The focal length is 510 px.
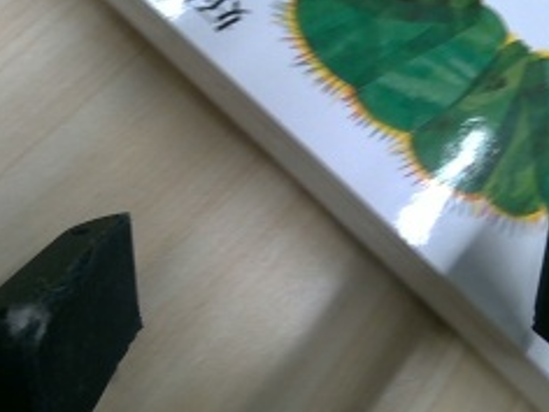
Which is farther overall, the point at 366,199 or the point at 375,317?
the point at 375,317

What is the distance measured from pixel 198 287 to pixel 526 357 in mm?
68

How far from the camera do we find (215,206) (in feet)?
0.386

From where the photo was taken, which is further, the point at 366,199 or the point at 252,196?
the point at 252,196

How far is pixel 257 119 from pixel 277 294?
4.1 cm

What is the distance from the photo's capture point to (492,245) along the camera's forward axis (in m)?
0.105

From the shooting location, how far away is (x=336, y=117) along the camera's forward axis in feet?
0.335

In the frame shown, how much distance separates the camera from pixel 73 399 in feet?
0.224

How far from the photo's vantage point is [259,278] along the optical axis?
117 mm

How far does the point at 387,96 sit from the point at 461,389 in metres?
0.075

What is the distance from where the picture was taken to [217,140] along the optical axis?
12.1cm

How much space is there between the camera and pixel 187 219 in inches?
4.55

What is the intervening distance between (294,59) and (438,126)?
0.034 m

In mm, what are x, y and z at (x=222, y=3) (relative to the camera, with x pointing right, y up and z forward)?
(-10, 41, 102)

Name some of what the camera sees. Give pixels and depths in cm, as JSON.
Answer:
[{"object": "caterpillar book", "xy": [543, 68], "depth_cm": 11.7}]

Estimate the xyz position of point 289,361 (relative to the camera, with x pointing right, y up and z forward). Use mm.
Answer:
(4, -35, 115)

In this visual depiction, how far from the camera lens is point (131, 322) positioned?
0.086 metres
